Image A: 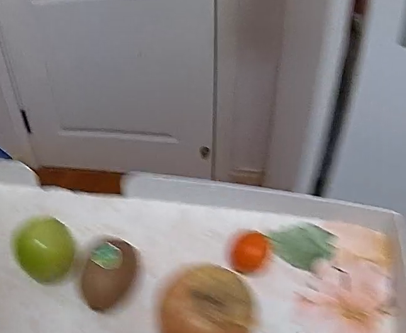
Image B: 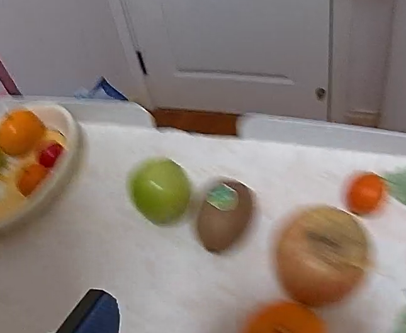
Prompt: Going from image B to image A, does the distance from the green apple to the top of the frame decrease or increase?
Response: increase

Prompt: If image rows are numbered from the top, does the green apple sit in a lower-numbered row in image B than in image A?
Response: yes

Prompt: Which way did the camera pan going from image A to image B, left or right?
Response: left

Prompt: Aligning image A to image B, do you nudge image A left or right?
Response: right

